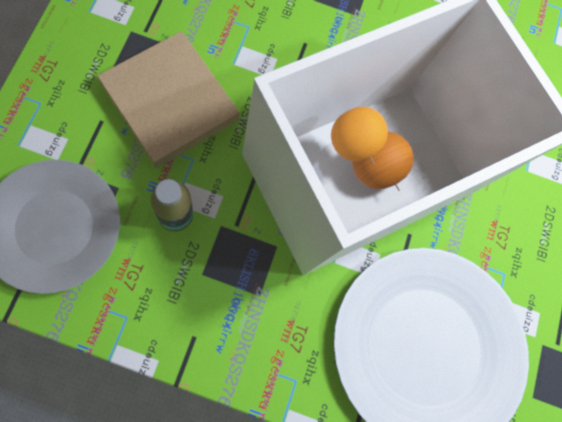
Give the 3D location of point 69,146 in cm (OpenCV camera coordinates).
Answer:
(-30.8, -9.4, 68.8)

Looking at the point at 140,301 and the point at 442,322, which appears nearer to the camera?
the point at 140,301

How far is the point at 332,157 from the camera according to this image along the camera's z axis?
2.413 ft

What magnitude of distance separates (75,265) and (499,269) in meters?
0.601

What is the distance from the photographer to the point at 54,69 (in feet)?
2.342

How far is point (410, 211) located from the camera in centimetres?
49.6

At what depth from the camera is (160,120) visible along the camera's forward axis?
686 mm

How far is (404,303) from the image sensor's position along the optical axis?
693 millimetres

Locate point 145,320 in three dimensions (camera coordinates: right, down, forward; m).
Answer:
(-0.183, 0.147, 0.643)

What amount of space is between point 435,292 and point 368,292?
0.330 feet

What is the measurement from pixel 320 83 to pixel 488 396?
1.544 ft

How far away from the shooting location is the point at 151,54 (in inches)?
27.94

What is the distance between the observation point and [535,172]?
2.553 ft

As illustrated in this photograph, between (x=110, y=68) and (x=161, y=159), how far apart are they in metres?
0.179

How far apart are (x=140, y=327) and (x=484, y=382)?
1.548ft

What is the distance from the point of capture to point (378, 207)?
2.380 ft

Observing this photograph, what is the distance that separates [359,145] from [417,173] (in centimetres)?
17.8

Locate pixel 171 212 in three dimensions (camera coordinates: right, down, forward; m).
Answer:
(-0.136, 0.002, 0.595)

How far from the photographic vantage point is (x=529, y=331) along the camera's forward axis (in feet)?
2.338
